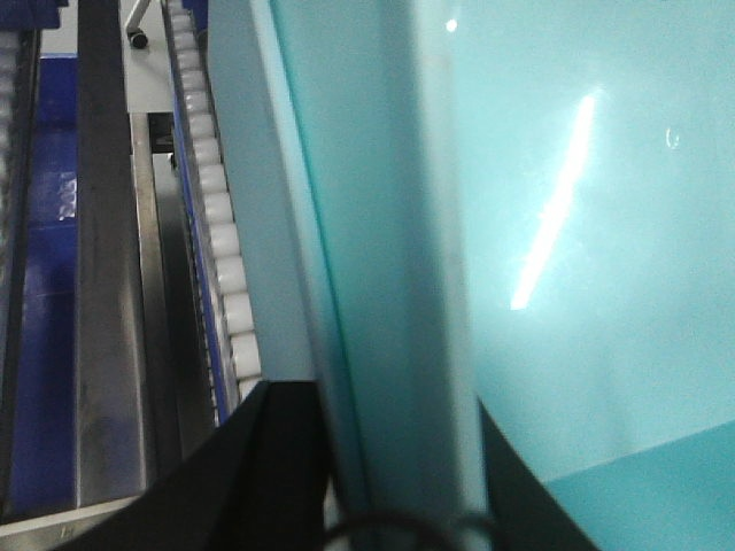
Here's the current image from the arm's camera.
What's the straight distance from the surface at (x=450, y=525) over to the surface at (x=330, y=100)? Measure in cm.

6 cm

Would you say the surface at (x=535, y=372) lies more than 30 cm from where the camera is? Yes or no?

no

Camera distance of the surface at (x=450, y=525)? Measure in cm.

7 cm

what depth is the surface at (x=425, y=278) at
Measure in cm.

7 cm

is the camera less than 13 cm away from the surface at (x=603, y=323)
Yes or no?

no

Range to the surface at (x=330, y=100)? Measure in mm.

88 mm

